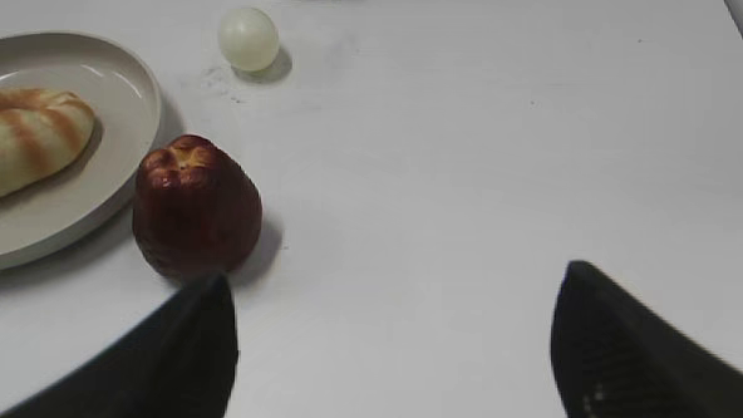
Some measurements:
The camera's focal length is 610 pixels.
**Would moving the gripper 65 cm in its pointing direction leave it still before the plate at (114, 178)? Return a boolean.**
False

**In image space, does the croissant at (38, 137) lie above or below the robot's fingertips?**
Above

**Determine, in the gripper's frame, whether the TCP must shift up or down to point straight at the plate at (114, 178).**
down

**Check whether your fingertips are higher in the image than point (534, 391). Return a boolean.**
True

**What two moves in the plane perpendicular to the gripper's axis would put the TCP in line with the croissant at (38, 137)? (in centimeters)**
left 24.0 and down 7.1

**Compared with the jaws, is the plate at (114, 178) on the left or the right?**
left

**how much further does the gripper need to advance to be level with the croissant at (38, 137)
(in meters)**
0.306

